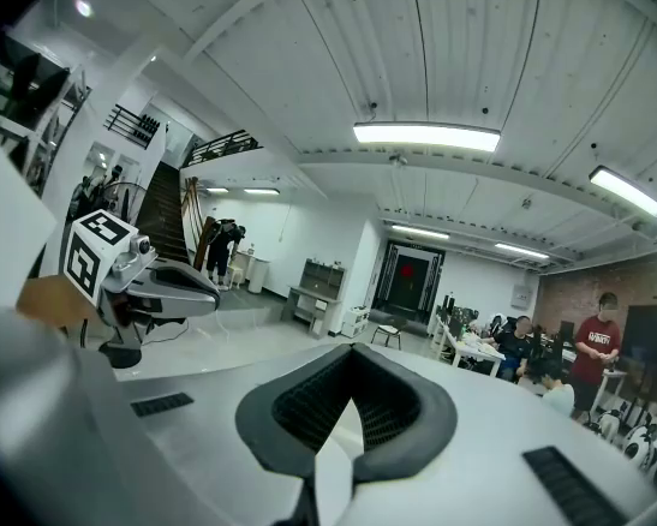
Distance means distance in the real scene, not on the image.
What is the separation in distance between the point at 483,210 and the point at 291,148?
3.538 metres

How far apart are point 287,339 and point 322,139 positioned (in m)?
3.164

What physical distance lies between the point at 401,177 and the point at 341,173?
1111 millimetres

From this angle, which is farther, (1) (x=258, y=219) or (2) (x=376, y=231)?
(1) (x=258, y=219)

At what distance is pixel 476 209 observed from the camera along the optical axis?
2.592m

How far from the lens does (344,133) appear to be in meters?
2.063

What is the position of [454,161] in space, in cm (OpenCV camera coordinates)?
(150.2, -123.4, 170.6)

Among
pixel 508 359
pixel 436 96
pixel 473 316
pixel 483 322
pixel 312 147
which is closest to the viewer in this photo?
pixel 436 96

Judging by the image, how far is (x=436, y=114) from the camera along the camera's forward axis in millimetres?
1266

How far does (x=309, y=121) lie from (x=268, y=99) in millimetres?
593

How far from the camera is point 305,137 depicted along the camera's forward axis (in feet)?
7.770

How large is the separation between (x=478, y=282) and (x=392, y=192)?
3643mm

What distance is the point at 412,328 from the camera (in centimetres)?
482.7

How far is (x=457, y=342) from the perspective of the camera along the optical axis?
1.916m

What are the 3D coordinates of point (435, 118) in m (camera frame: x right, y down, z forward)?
(1.024, -1.442, 1.312)

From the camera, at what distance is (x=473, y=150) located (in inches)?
57.81

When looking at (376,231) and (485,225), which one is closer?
(485,225)

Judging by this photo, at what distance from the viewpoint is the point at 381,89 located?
48.94 inches

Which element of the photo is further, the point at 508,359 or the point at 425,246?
the point at 425,246

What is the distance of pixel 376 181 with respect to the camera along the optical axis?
3.040 meters

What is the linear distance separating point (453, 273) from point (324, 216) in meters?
3.896

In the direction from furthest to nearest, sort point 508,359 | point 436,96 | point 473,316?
point 473,316
point 508,359
point 436,96

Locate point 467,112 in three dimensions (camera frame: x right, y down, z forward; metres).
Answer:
(1.237, -1.388, 1.067)
